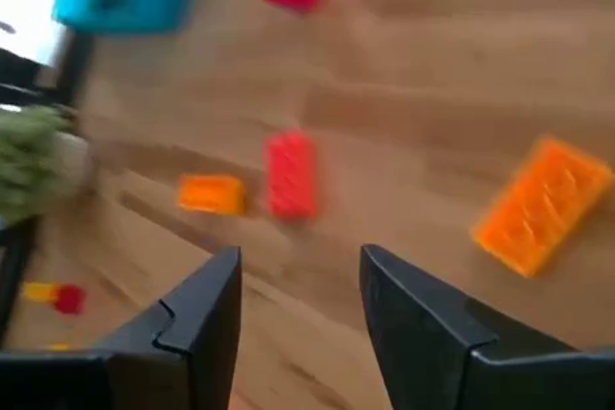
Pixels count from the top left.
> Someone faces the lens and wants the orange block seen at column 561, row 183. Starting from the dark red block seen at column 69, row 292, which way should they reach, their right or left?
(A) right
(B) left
B
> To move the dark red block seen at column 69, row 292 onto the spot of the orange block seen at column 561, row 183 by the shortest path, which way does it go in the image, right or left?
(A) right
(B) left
A
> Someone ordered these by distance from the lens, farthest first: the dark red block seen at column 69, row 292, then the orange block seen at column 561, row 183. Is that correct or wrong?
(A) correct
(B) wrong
A
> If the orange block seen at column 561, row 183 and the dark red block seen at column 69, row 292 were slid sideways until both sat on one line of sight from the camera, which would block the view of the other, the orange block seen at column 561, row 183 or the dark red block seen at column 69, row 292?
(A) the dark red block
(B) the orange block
B
